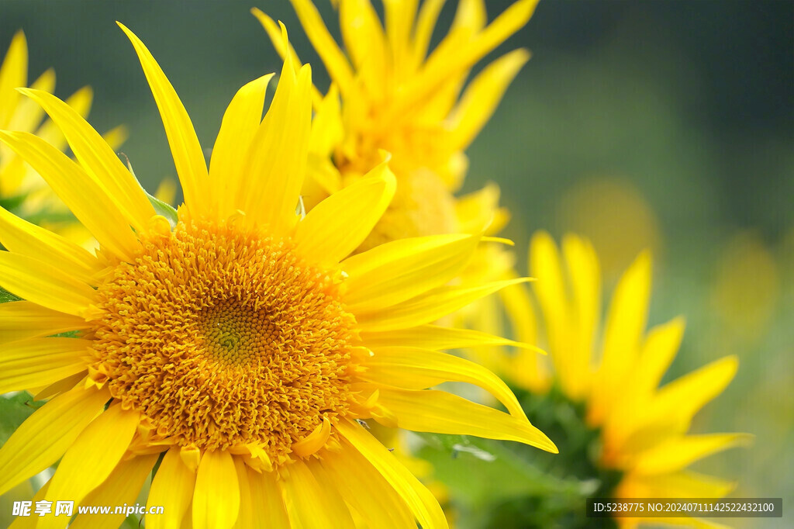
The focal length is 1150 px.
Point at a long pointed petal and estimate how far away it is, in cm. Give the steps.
Location: (175, 130)
Edge pixels: (120, 22), (207, 212)
Span in pixels = sqrt((207 - 120)**2 + (212 - 22)**2) = 209 px
Real span ~ 7.7 cm
Distance = focal length * real span / span in pixels = 1150 * 7.7 / 209 = 42.4 cm
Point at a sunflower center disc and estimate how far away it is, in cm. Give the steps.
Location: (223, 339)
Edge pixels: (99, 299), (350, 379)
Span in pixels = sqrt((350 - 99)**2 + (379 - 299)**2) = 263 px
Real span ~ 9.9 cm
Distance = focal length * real span / span in pixels = 1150 * 9.9 / 263 = 43.3 cm
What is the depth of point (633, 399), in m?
0.56
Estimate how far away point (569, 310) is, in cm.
58.3
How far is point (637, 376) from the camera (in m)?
0.56
